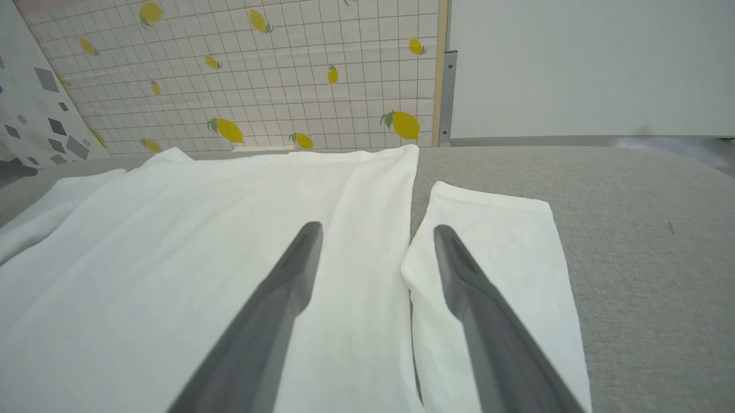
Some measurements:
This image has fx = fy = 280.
Question: What's the camera depth reading for the surface at (175, 342)?
A: 0.084 m B: 0.175 m
Answer: B: 0.175 m

Question: Estimate depth: the surface at (395, 336).
A: 0.089 m B: 0.165 m
Answer: B: 0.165 m

Question: How far back from the surface at (311, 344) is the surface at (289, 106) along the optical axis?
A: 0.257 m B: 0.699 m C: 0.156 m D: 0.424 m
Answer: B: 0.699 m

Question: What depth does the camera see the lemon-print wall at (259, 75) at?
A: 1.244 m B: 0.819 m C: 0.355 m D: 0.539 m
Answer: B: 0.819 m

Question: So how far away from us is the surface at (377, 106) in this picture?
A: 0.489 m B: 1.385 m C: 0.823 m D: 0.291 m
Answer: C: 0.823 m

